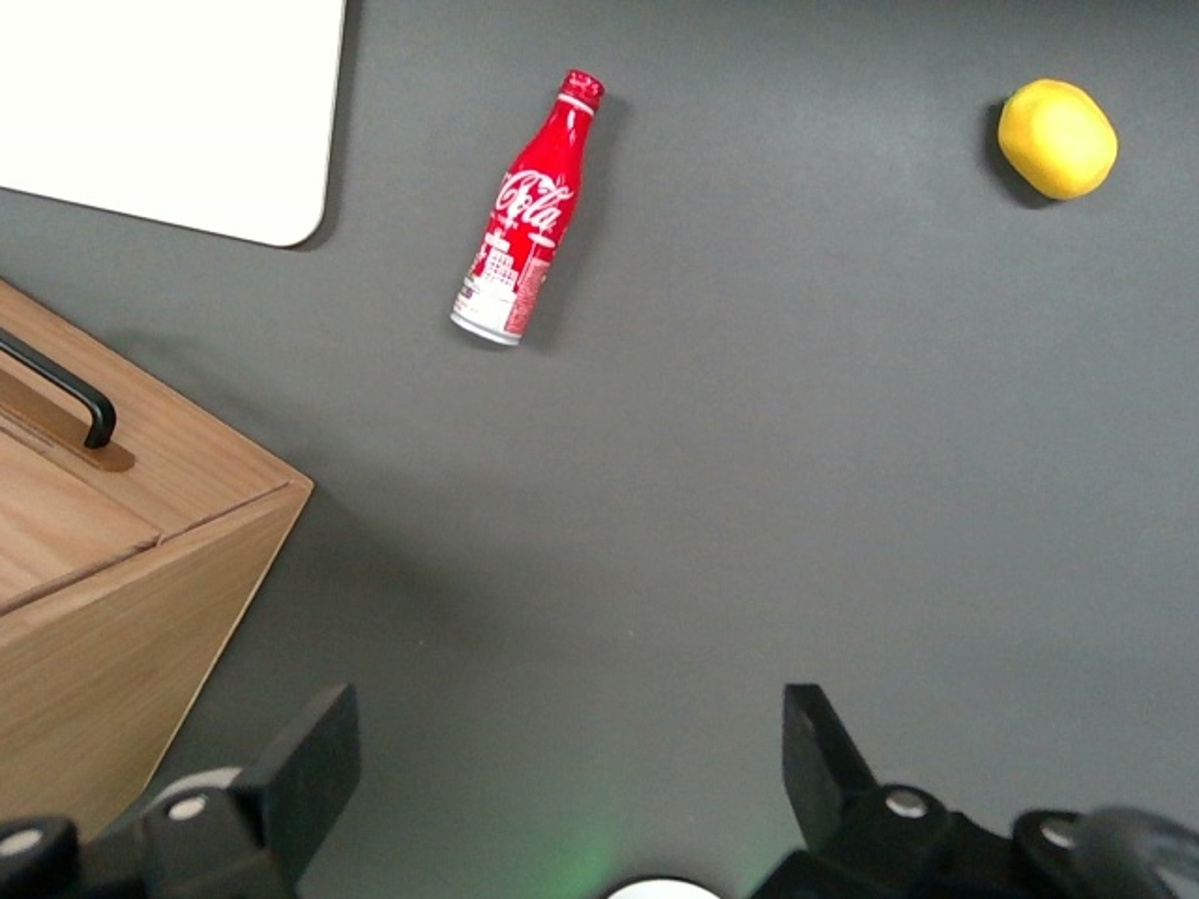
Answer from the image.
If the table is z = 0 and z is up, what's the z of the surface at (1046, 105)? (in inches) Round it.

2 inches

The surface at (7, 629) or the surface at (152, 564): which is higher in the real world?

the surface at (7, 629)

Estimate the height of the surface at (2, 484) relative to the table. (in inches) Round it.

8 inches

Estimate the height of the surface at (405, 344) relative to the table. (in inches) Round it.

0 inches

